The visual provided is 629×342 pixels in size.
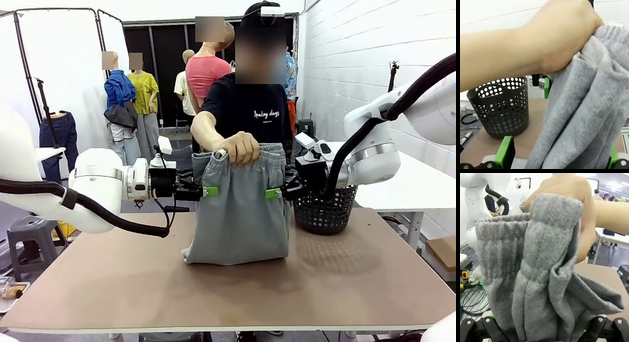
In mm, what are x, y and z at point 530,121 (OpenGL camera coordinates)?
(-60, -159, -673)

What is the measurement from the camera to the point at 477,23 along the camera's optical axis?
1755mm

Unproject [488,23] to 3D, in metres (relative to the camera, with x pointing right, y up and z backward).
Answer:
(-0.654, 0.737, -1.729)

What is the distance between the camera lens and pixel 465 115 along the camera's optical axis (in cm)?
230.0

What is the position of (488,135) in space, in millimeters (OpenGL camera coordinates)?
(-227, -209, -606)

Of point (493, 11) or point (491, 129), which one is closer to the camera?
point (491, 129)

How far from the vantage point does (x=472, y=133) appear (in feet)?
6.117

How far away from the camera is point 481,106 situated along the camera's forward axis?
49.3 centimetres

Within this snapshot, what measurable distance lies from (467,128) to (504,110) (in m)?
1.826

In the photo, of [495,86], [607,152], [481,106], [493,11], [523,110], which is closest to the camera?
[607,152]

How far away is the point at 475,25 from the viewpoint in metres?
1.769

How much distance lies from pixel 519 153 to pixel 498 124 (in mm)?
126

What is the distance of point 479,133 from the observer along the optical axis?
61.5 cm

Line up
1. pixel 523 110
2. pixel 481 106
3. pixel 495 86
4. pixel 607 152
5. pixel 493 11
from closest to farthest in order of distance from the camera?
pixel 607 152, pixel 481 106, pixel 523 110, pixel 495 86, pixel 493 11

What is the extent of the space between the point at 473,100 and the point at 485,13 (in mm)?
1581

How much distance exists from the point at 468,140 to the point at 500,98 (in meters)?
1.652

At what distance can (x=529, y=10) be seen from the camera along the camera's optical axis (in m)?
1.603

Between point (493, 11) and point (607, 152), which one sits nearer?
point (607, 152)

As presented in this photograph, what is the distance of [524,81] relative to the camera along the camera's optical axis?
23.96 inches

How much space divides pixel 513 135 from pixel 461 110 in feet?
7.322

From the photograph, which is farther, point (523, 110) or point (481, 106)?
point (523, 110)

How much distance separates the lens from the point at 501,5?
1.625m

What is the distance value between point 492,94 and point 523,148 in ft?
0.933
